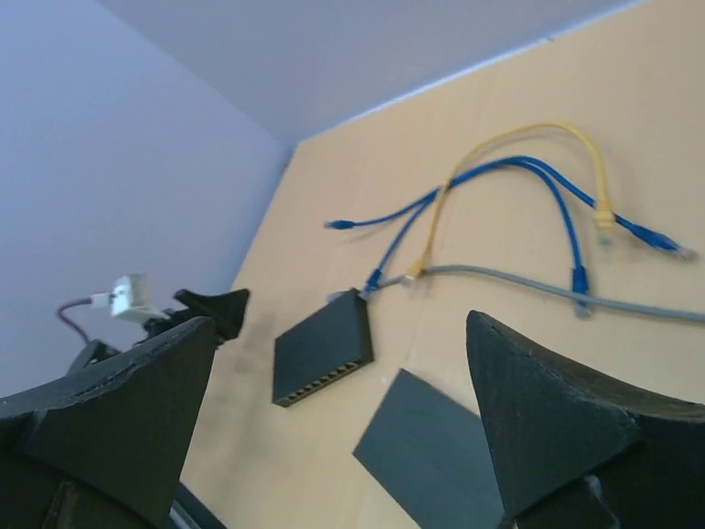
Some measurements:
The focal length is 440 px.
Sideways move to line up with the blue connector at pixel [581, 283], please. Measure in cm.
19.5 cm to the right.
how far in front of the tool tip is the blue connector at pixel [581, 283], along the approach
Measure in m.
0.139 m.
